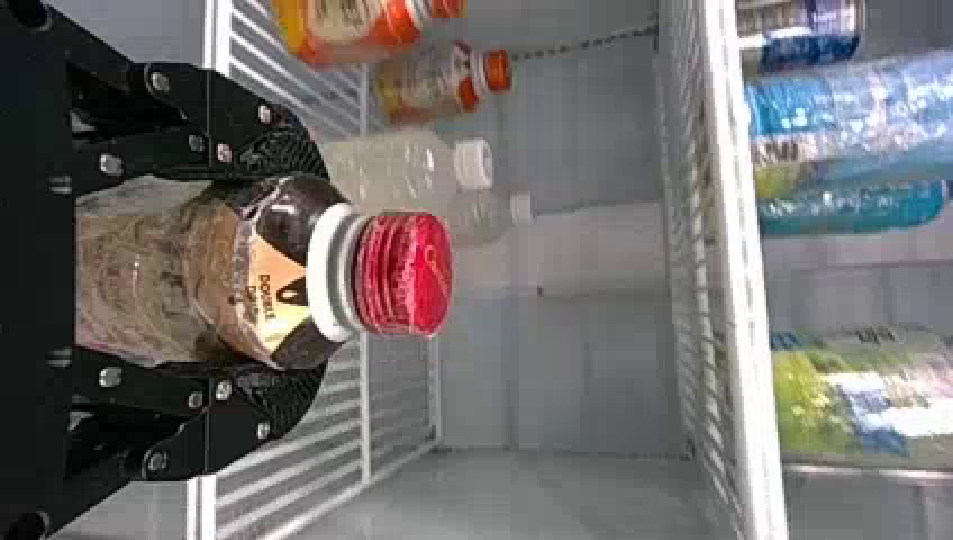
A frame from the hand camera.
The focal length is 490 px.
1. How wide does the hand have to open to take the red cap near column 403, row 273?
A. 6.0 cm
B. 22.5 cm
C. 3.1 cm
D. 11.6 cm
C
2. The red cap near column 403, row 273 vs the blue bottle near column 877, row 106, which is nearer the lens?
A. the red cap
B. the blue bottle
A
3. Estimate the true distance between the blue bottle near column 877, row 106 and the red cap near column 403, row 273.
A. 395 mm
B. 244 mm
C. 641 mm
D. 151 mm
B
